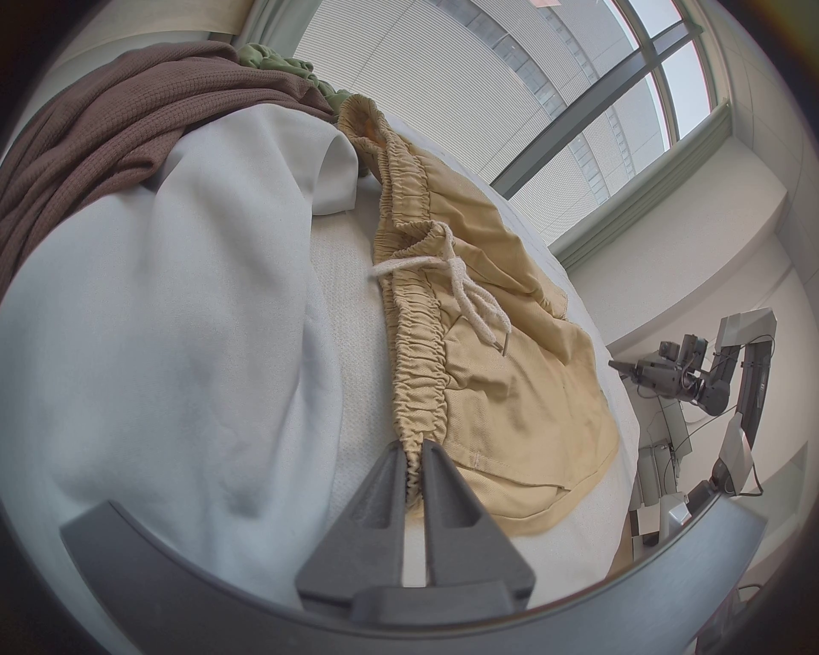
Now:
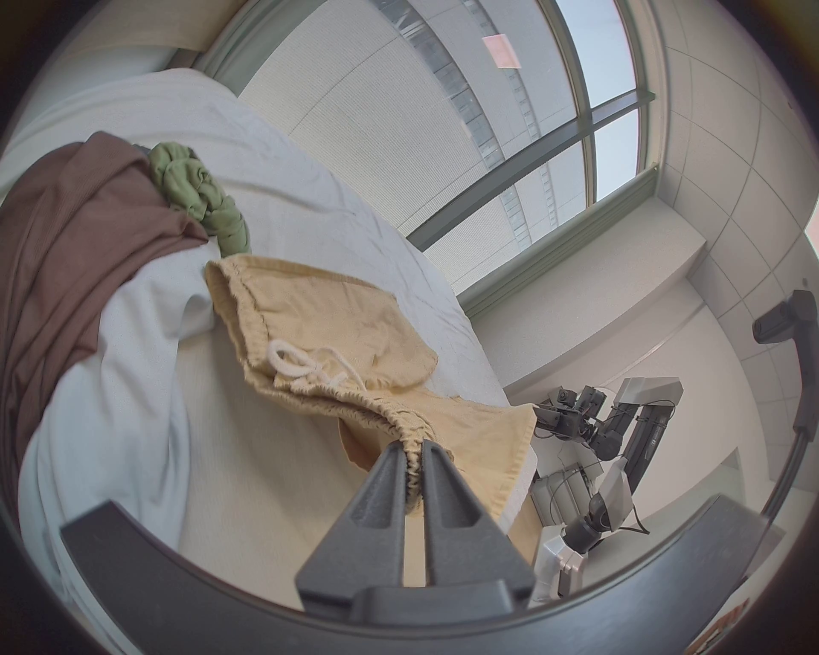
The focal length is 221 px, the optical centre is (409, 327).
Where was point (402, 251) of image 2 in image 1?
[493, 195]
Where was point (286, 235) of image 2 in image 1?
hidden
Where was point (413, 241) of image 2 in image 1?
[496, 189]
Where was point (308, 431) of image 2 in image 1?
hidden
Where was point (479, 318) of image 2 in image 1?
[570, 274]
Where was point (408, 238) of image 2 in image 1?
[491, 186]
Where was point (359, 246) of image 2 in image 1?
hidden
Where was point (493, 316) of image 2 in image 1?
[582, 273]
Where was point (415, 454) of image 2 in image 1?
on the gripper
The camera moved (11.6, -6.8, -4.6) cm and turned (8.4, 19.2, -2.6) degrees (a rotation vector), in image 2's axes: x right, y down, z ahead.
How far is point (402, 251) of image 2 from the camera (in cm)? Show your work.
In image 1: (493, 195)
Lens distortion: too large to triangulate
Depth by eye ≈ 104.5 cm
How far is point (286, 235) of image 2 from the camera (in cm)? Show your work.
In image 1: hidden, so can't triangulate
Depth by eye ≈ 36.8 cm
